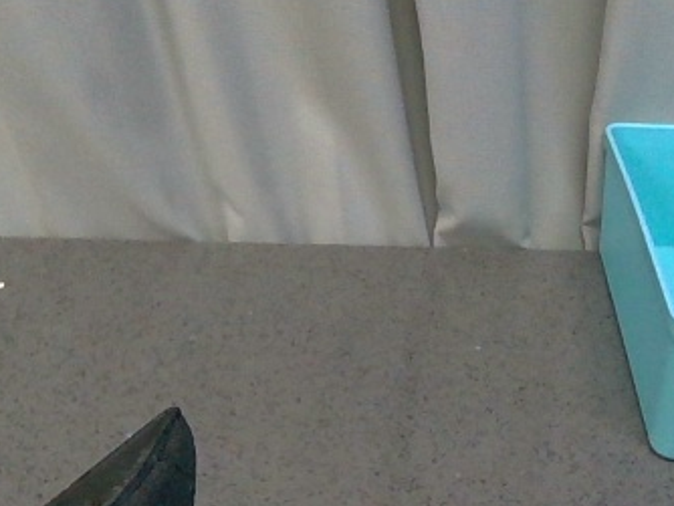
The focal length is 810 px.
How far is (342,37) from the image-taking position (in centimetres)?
54.8

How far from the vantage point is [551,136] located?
1.933 ft

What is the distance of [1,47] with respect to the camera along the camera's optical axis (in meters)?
0.581

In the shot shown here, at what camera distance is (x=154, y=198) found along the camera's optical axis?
63.6cm

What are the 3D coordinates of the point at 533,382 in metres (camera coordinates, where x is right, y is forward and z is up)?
(0.124, 0.493, -0.081)

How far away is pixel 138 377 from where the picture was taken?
51.9cm

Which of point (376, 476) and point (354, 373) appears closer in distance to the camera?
point (376, 476)

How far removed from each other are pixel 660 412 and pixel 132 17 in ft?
1.397

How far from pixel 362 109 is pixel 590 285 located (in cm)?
20.9

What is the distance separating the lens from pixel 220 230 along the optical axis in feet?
2.150

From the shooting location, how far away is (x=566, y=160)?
1.963ft

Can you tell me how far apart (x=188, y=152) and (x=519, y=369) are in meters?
0.297

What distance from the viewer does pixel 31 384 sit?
20.51 inches

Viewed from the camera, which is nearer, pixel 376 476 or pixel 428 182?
pixel 376 476

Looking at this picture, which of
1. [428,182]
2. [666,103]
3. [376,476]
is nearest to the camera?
[376,476]

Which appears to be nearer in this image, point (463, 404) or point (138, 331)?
point (463, 404)

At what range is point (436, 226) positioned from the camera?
0.620 metres

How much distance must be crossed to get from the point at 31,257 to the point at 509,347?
37.1 centimetres

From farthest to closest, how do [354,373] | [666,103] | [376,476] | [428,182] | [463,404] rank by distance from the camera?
[428,182]
[666,103]
[354,373]
[463,404]
[376,476]

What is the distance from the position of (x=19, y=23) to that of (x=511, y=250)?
38.0cm

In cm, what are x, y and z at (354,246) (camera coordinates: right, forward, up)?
(1.5, 64.2, 0.5)

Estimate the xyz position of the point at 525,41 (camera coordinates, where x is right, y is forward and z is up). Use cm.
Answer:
(12.9, 54.2, 14.4)

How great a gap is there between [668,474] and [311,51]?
0.360 m
